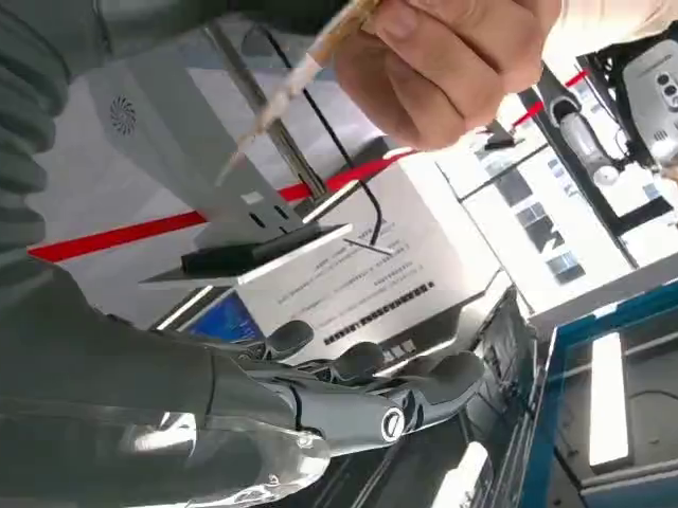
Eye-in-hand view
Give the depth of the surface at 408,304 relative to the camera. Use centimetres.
557.1cm
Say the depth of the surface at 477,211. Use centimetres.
587.5cm
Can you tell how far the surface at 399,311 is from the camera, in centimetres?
559.6cm
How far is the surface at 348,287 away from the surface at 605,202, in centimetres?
311.7cm
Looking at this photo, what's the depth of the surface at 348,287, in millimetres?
5576mm
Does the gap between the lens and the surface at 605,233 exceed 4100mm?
yes
